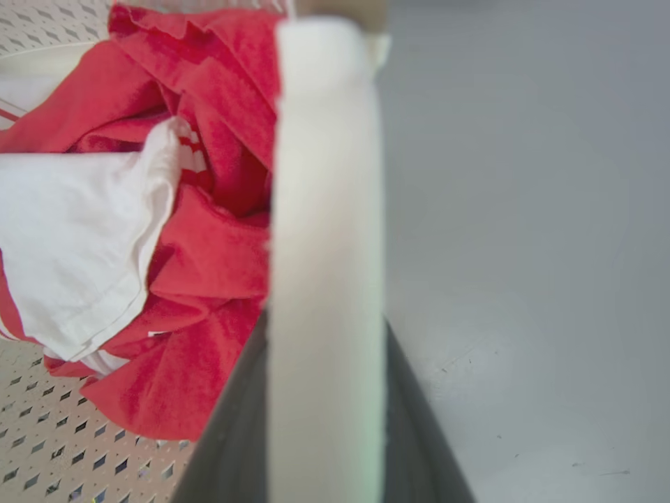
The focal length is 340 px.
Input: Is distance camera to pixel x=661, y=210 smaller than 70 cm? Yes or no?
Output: yes
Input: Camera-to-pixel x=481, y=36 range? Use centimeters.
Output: 42.1 cm
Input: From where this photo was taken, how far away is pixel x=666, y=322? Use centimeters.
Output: 46.0 cm
